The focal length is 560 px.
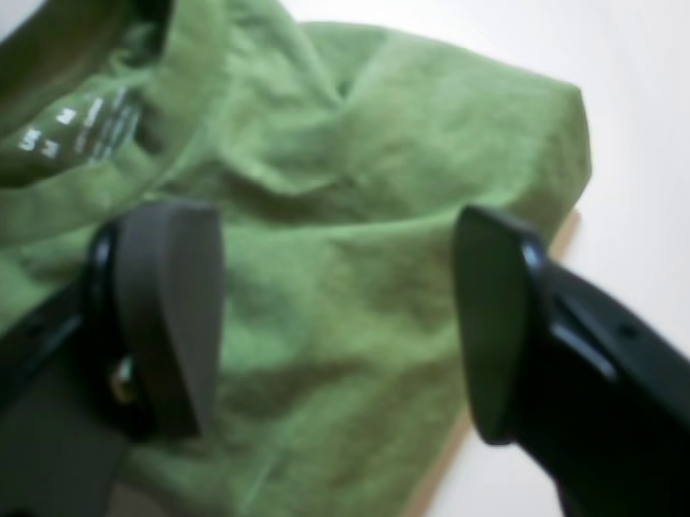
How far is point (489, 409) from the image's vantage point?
9.3 cm

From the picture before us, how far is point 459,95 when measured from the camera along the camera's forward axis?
7.03 inches

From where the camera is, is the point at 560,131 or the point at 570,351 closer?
the point at 570,351

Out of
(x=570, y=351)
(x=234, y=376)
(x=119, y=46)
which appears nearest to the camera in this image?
(x=570, y=351)

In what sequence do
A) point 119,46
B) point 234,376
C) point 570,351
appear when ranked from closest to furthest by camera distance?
point 570,351 < point 234,376 < point 119,46

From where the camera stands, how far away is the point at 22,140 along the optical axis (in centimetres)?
19.5

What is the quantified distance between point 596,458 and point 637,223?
0.586ft

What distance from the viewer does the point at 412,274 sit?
164 millimetres

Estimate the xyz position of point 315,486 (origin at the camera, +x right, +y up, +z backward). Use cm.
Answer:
(-0.8, -6.4, -15.4)

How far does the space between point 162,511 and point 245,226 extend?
0.338 ft

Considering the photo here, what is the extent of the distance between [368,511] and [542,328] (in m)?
0.10

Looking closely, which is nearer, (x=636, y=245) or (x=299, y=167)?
(x=299, y=167)

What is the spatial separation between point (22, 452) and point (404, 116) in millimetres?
139

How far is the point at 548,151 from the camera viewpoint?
179 mm

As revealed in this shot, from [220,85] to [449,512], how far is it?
15.9 centimetres

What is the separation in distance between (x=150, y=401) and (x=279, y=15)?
0.14 metres

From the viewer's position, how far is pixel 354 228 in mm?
166

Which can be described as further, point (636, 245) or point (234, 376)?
point (636, 245)

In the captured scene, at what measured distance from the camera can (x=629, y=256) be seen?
0.722ft

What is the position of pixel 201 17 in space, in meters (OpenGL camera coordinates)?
(-0.046, 0.077, -0.184)

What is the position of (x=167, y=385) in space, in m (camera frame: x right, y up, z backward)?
(-0.027, -0.020, -0.085)

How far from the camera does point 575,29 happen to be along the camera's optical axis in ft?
0.86

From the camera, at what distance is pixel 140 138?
181 millimetres
